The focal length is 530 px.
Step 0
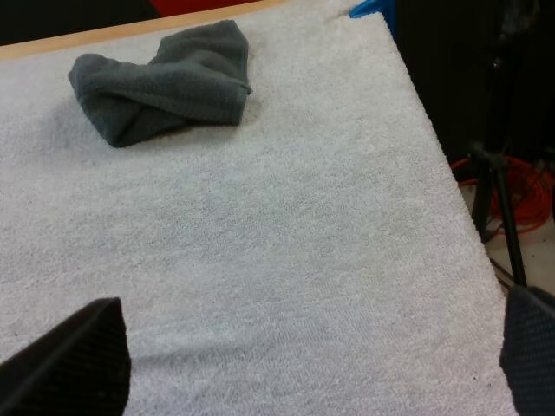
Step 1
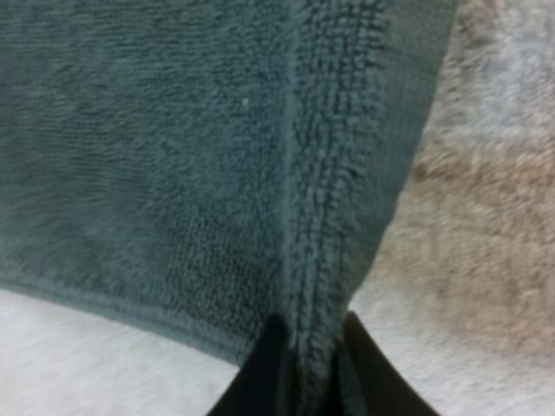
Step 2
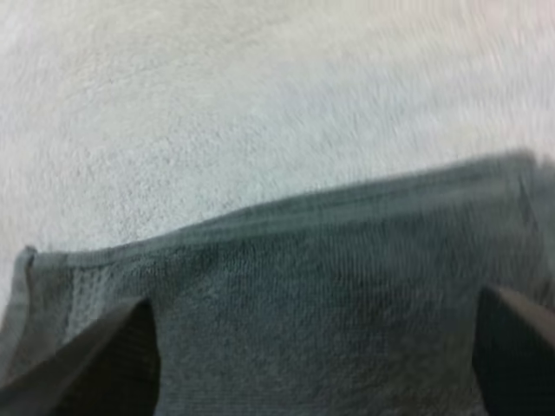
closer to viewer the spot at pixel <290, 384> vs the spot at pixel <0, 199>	spot at pixel <290, 384>
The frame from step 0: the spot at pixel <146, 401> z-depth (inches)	13.4
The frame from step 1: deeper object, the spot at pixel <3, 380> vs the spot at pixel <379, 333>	spot at pixel <3, 380>
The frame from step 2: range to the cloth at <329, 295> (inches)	9.0
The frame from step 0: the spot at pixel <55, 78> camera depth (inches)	24.4
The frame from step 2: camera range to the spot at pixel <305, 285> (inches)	9.3
